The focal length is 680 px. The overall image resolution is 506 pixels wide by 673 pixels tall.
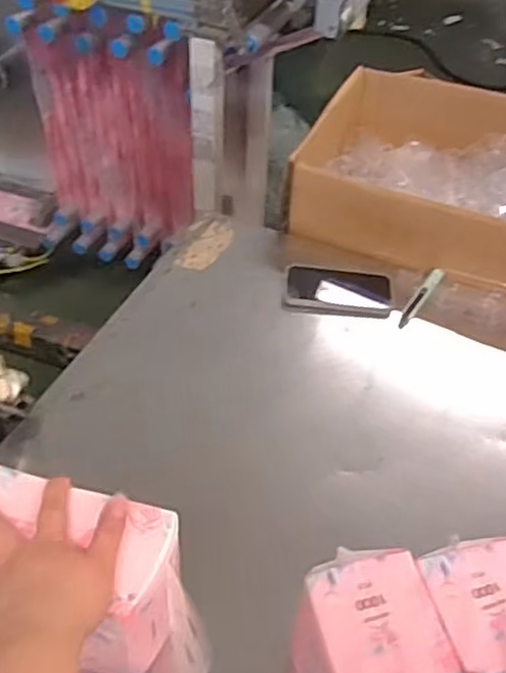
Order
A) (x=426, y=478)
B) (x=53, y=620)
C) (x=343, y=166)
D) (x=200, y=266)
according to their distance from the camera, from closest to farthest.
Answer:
(x=53, y=620) < (x=426, y=478) < (x=200, y=266) < (x=343, y=166)

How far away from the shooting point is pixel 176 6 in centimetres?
135.6

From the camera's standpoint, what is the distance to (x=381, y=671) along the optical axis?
47.9 cm

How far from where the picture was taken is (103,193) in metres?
1.875

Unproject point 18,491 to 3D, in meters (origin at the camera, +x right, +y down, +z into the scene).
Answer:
(-0.188, 0.124, 0.569)

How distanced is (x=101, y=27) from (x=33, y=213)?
74.8cm

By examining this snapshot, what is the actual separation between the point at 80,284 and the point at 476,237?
1.440 meters

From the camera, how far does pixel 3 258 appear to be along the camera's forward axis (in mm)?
2042

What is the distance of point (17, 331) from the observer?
1.852m

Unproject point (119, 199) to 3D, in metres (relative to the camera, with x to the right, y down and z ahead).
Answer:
(-0.364, -0.374, 1.853)

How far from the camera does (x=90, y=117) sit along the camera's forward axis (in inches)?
67.42

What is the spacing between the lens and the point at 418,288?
946 mm

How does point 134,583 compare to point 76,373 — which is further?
point 76,373

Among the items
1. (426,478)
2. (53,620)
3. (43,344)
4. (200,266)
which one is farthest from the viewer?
(43,344)

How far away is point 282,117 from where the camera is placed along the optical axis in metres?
2.052

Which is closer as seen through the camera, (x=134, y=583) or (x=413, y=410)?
(x=134, y=583)

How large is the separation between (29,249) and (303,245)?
1.249m

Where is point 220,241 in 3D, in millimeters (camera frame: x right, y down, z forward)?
(-48, -142, 1007)

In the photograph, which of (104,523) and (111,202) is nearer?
(104,523)

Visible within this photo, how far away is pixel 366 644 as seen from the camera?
0.490m

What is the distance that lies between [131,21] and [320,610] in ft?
4.267

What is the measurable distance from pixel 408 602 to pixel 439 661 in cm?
4.3

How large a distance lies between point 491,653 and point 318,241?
649 mm
